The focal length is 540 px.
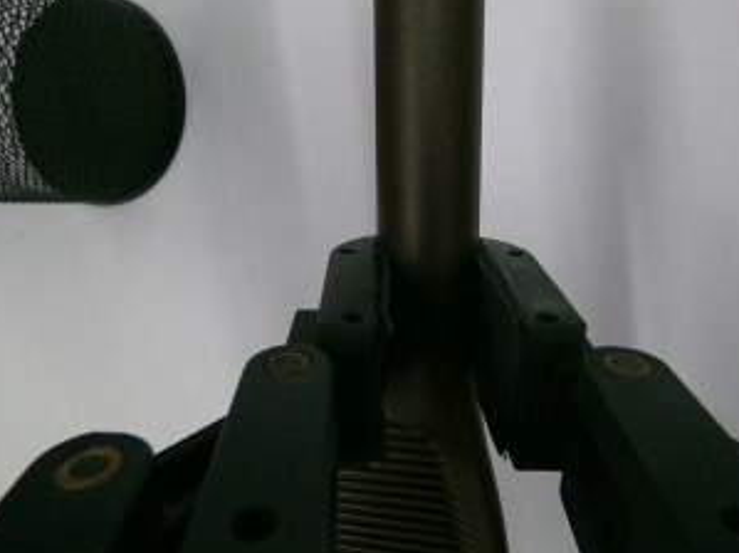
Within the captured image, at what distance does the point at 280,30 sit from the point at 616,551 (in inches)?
7.39

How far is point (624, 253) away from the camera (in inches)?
6.53

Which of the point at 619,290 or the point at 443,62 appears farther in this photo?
the point at 619,290

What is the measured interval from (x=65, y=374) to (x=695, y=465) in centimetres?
25.8

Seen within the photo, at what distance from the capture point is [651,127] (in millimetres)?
159

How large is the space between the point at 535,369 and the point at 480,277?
23mm

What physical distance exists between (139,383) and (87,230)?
69 mm

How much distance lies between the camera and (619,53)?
15.9 cm

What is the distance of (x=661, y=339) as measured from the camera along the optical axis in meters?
0.17

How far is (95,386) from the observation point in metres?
0.24

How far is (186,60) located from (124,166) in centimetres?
4.7

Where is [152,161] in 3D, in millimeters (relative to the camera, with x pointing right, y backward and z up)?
(-83, -208, 44)

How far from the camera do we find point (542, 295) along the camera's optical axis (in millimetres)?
79

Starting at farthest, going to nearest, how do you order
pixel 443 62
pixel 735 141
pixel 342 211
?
pixel 342 211, pixel 735 141, pixel 443 62

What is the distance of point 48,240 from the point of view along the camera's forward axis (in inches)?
9.42

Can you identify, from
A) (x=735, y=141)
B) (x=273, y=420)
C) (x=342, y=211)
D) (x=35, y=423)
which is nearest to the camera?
(x=273, y=420)

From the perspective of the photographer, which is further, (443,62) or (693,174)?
(693,174)

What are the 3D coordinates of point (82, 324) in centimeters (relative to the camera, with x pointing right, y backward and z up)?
(-12.6, -23.8, -2.1)

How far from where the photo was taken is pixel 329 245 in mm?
197

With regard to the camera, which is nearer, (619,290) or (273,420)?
(273,420)

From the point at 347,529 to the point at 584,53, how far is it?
150 millimetres

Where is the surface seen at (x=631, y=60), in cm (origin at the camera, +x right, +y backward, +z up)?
(7.9, -15.9, 6.5)

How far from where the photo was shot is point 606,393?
66 millimetres
